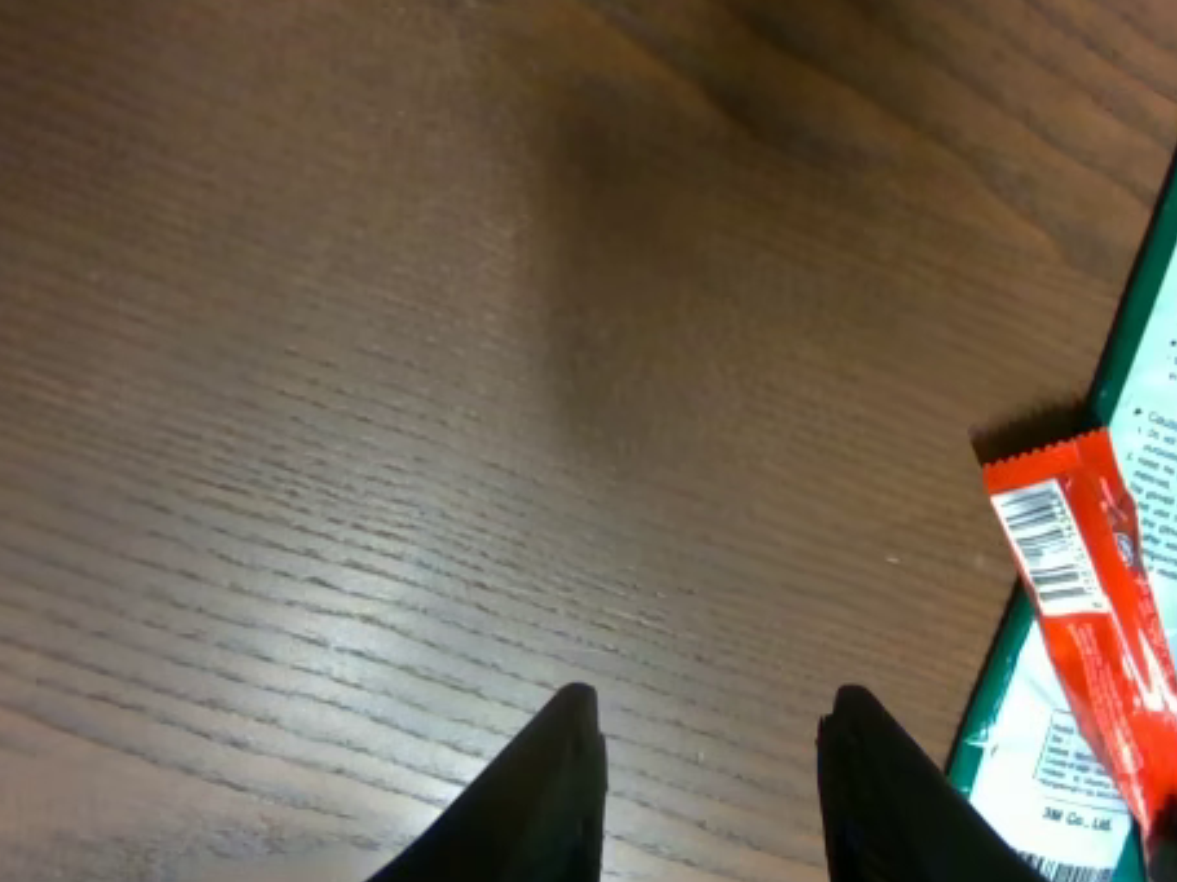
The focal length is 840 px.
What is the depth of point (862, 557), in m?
0.206
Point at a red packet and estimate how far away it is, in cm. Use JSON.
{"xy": [1064, 500], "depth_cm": 19.5}
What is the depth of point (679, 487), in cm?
19.5
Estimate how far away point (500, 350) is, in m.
0.184
